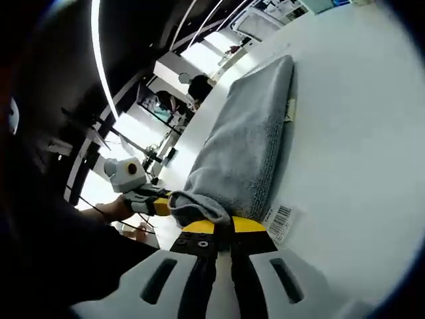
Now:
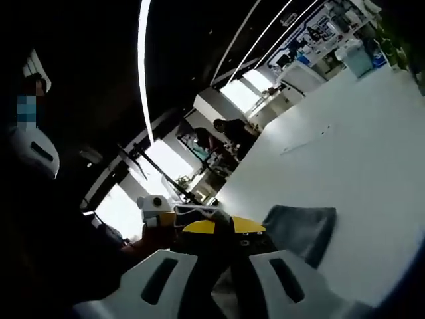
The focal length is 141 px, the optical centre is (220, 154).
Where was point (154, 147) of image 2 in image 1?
[120, 122]
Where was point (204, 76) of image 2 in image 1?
[163, 41]
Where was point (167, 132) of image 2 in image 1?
[130, 105]
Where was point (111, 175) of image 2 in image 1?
[84, 162]
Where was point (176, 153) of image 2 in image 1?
[141, 123]
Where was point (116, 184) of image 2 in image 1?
[90, 170]
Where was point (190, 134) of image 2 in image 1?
[150, 97]
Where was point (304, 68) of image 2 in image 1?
[261, 14]
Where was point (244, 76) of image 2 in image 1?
[205, 38]
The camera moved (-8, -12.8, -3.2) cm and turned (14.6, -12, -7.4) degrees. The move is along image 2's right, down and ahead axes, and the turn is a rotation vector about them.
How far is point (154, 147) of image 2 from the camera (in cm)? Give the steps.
Match in image 1: (120, 122)
Lens distortion: too large to triangulate
Depth by eye: about 441.5 cm
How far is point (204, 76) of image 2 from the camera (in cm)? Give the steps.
Match in image 1: (163, 41)
Lens distortion: too large to triangulate
Depth by eye: about 380.4 cm
